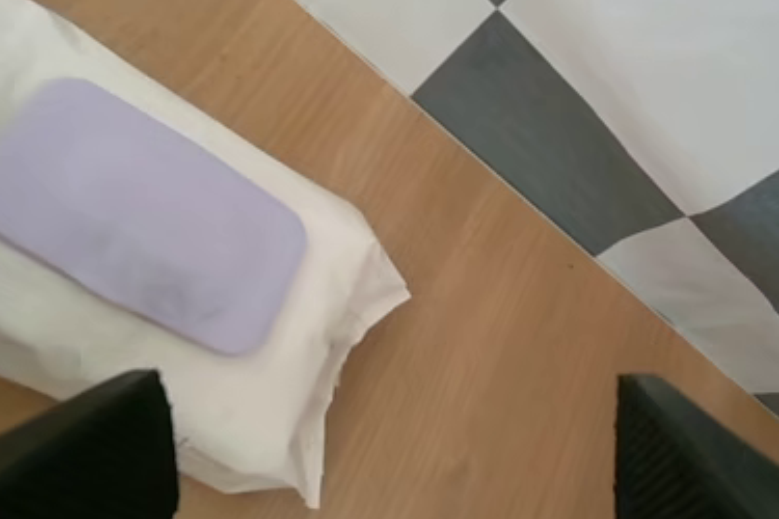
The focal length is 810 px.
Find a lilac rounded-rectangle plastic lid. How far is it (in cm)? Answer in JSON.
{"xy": [86, 183], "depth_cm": 27.3}
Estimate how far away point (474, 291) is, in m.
0.45
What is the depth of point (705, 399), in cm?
52.4
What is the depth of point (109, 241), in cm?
27.0
